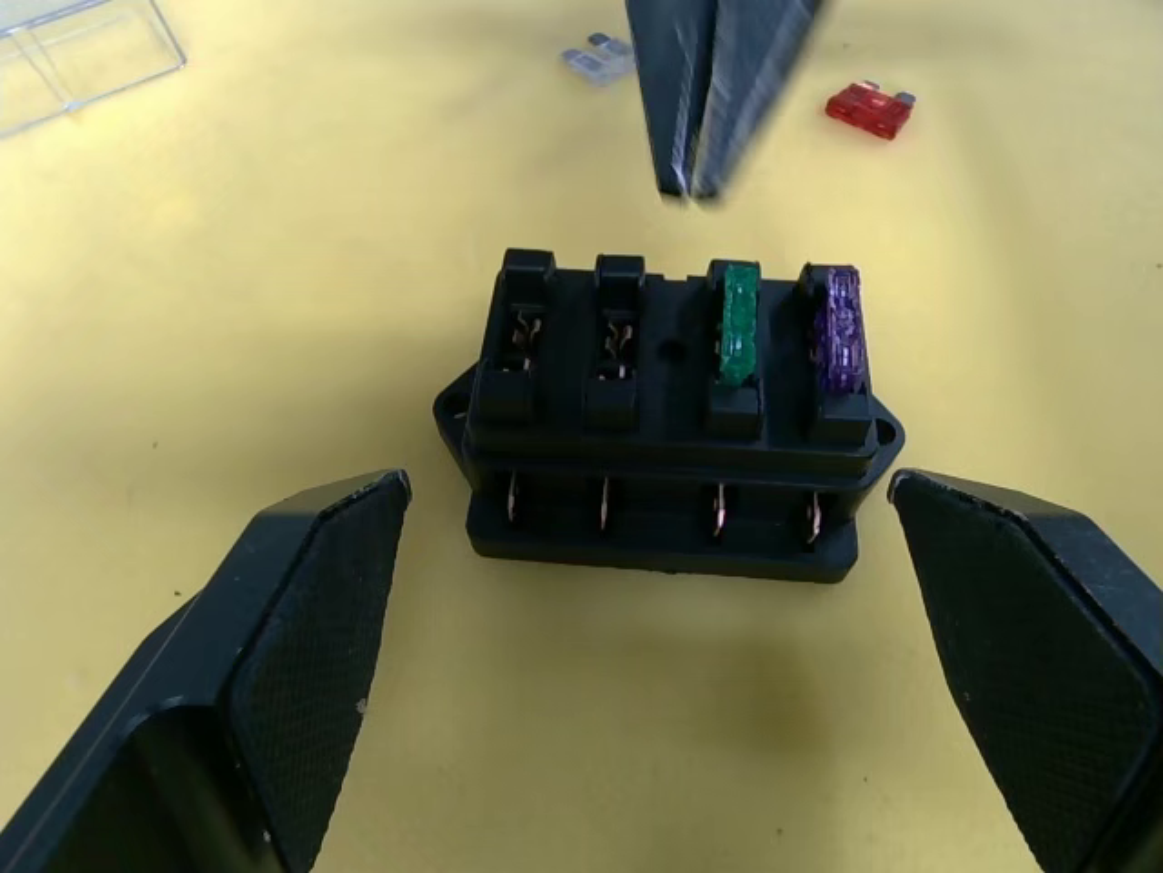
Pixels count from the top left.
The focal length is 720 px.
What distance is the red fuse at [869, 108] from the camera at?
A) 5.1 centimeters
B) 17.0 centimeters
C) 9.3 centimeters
B)
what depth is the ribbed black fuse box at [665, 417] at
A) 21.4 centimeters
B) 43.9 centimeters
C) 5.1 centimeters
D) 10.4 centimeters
D)
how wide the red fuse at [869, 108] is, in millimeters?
17 millimeters.
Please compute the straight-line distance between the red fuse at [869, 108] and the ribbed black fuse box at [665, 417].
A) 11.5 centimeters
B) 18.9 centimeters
A)
